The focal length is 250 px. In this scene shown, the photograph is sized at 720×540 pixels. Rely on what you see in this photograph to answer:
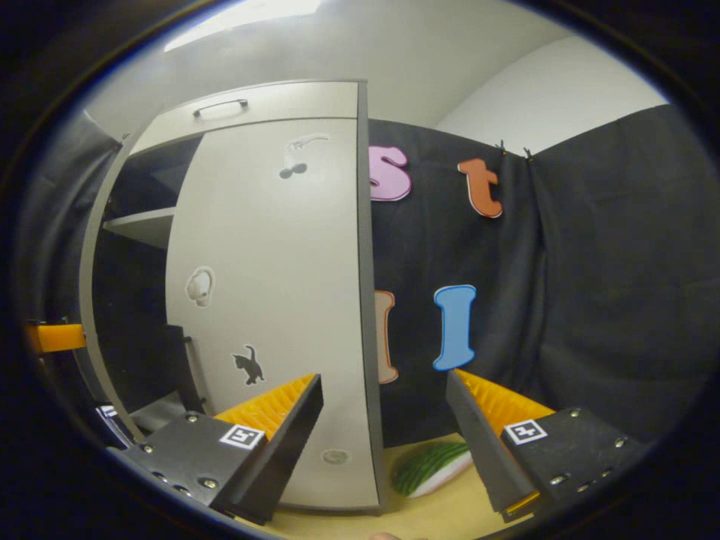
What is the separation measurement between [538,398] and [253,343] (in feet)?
3.532

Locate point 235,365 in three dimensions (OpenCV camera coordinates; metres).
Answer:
(-0.152, 0.128, 0.241)

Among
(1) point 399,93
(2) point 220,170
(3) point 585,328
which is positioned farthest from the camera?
(1) point 399,93

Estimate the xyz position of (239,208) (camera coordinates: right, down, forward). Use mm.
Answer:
(-152, -86, 267)

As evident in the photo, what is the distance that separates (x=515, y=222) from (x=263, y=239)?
0.871 meters

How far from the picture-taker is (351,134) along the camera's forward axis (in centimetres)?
30.5

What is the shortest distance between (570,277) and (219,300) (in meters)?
1.007

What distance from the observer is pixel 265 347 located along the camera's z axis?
0.251 m

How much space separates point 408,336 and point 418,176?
57.5cm

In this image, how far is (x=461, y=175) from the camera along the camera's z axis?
0.746m

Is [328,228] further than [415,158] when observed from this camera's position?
No

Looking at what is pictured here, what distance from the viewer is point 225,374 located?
23.7 cm

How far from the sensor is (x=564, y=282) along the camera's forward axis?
65.8cm

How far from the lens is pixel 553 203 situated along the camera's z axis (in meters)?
0.708

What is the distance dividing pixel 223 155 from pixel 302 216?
0.579 ft

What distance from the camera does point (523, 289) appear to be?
72.5cm

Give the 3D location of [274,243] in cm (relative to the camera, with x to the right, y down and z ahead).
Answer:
(-10.0, -3.5, 26.7)

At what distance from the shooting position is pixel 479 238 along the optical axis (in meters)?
0.737

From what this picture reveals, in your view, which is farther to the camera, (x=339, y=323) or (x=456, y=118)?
(x=456, y=118)

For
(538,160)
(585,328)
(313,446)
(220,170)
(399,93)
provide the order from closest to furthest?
(313,446)
(220,170)
(585,328)
(538,160)
(399,93)

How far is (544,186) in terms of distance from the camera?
750 mm

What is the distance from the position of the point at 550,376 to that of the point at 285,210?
3.432 ft

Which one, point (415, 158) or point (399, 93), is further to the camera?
point (399, 93)
